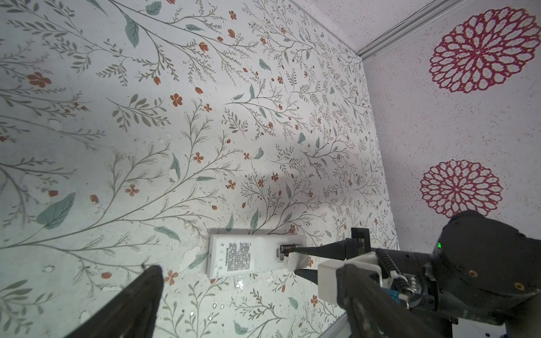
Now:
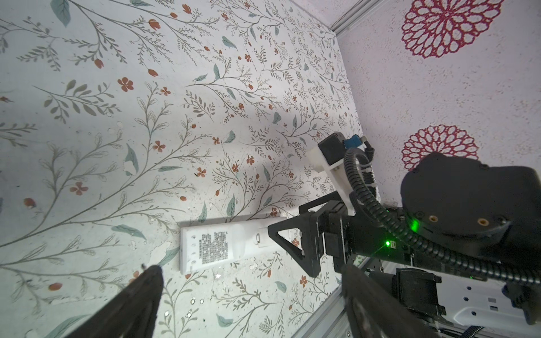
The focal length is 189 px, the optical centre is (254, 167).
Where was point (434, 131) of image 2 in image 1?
[457, 165]
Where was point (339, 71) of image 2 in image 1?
[363, 96]
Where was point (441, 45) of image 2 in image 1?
[470, 81]
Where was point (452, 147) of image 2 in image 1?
[475, 184]
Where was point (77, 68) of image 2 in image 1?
[140, 84]
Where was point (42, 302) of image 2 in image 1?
[95, 287]
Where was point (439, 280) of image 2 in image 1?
[456, 322]
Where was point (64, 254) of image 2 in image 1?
[116, 247]
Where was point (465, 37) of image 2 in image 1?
[496, 77]
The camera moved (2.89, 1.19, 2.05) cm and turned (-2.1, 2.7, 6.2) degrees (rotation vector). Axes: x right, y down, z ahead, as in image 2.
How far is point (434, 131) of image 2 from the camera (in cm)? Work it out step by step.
Match in image 1: (457, 165)
Lens distortion: small
Without the rotation = (457, 165) rotated by (2.1, -2.7, -6.2) degrees = (438, 138)
Parallax in y = 138 - 131 = 7 px, too small to triangulate
Estimated depth: about 58.1 cm
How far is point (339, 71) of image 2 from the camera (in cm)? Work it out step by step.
Match in image 1: (363, 96)
Lens distortion: small, but non-square pixels can throw off triangulation
Estimated depth: about 67.1 cm
